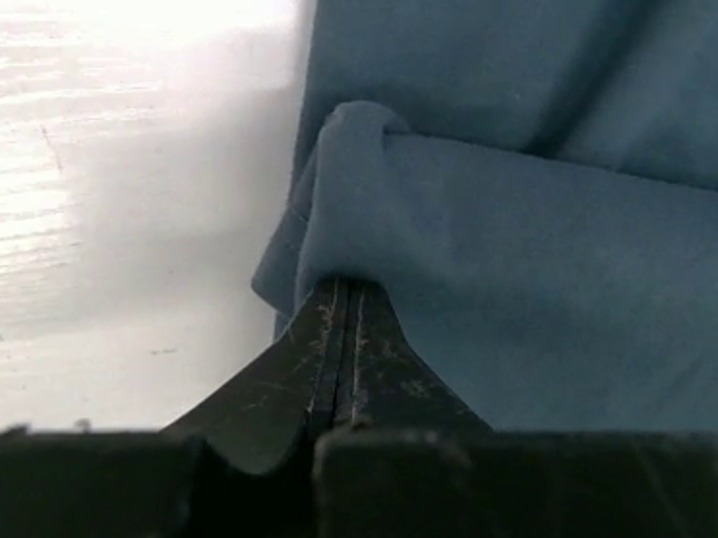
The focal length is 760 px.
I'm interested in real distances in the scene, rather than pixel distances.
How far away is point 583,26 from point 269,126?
7.0 cm

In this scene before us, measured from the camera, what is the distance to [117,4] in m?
0.142

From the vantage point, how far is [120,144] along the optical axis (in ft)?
0.507

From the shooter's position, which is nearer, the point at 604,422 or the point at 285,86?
the point at 285,86

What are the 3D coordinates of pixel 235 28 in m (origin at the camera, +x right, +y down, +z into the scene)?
(-0.025, -0.048, 0.148)

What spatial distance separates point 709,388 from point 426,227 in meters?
0.090

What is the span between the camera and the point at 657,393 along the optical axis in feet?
0.595

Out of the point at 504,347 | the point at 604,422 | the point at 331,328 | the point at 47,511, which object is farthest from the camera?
the point at 604,422

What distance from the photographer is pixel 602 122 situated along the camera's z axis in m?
0.163

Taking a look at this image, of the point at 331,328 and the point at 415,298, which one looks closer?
the point at 331,328

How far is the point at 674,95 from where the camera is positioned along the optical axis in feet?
0.540

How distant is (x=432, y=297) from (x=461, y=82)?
0.151 feet

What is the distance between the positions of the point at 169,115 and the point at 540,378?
98mm

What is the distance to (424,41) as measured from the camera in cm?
15.2

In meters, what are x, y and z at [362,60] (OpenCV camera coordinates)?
(0.001, -0.042, 0.152)

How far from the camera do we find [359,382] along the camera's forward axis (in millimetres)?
93

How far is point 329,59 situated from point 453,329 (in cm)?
6.1

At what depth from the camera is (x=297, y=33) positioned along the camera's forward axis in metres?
0.151

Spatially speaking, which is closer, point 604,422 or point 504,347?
point 504,347

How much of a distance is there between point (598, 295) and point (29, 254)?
120 millimetres

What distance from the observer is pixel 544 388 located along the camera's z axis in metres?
0.172

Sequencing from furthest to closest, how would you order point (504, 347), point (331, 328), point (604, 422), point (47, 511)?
1. point (604, 422)
2. point (504, 347)
3. point (331, 328)
4. point (47, 511)

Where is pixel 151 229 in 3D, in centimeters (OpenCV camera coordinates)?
(-4.4, -0.9, 16.4)
